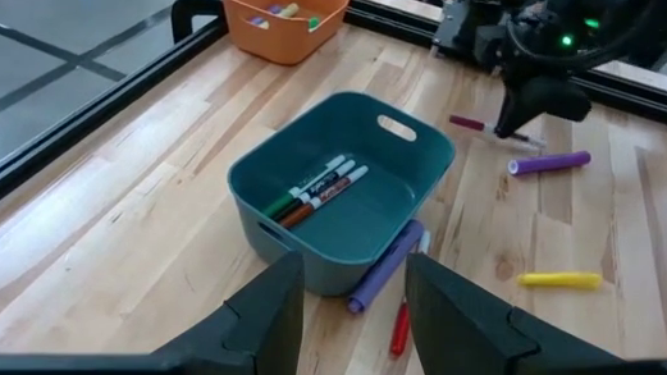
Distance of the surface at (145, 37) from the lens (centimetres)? 231 cm
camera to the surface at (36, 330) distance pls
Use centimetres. 31 cm
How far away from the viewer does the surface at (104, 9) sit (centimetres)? 246 cm
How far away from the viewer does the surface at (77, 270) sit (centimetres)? 35 cm
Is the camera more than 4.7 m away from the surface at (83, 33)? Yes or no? No
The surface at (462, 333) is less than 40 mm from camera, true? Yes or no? No
